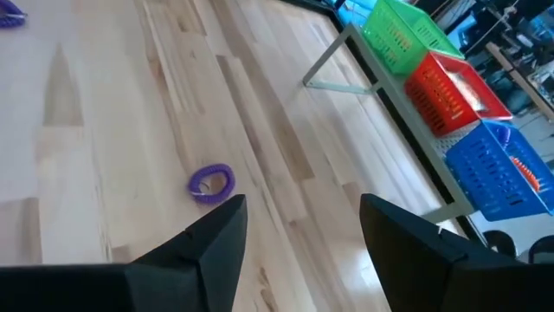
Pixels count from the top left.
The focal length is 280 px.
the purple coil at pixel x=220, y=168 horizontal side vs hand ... Left.
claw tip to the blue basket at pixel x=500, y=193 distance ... 288 millimetres.
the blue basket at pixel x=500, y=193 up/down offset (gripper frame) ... Down 86 millimetres.
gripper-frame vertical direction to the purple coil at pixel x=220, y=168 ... Down.
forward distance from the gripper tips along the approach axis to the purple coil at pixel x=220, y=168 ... 199 millimetres.
